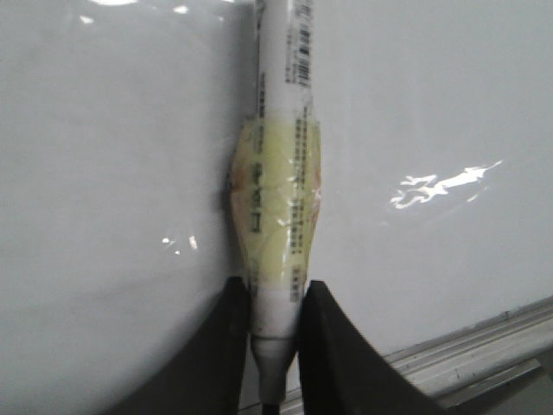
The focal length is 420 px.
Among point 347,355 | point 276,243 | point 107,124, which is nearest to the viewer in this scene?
point 347,355

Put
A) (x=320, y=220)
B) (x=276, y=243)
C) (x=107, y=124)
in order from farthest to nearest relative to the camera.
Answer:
1. (x=320, y=220)
2. (x=107, y=124)
3. (x=276, y=243)

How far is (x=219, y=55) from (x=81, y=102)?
0.142ft

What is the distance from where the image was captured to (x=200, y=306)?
5.32 inches

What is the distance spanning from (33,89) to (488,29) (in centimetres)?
16.5

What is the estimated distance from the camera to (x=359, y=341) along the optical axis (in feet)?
0.275

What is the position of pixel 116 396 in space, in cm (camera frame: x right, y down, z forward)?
(-4.8, 6.1, 12.8)

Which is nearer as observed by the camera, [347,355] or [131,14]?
[347,355]

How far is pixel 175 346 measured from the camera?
0.133 metres

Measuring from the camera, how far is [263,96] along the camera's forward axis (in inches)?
4.26

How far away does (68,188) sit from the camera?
0.122 m

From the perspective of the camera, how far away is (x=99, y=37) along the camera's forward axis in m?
0.123

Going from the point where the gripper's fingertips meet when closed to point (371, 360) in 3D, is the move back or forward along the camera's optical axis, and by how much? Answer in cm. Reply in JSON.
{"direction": "back", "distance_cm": 3.9}

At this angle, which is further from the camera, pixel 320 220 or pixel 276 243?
pixel 320 220

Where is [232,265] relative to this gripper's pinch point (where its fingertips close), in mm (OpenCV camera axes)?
(-14, -9, 22)

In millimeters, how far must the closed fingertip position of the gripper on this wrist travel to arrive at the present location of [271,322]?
13

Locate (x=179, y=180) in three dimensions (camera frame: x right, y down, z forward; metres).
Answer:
(-0.030, -0.003, 0.132)

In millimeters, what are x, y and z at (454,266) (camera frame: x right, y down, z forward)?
(70, 30, 169)

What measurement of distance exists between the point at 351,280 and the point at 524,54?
0.120 metres

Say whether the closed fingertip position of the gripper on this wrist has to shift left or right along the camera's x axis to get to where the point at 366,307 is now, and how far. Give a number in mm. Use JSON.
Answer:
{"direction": "right", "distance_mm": 33}

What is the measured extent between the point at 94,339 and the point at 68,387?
0.015m

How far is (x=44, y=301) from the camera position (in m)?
0.121

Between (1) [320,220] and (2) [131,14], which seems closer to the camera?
(2) [131,14]

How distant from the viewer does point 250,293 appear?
0.103 m

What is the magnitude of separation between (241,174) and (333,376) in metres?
0.055

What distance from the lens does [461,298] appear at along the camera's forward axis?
0.170m

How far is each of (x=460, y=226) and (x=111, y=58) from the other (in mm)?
139
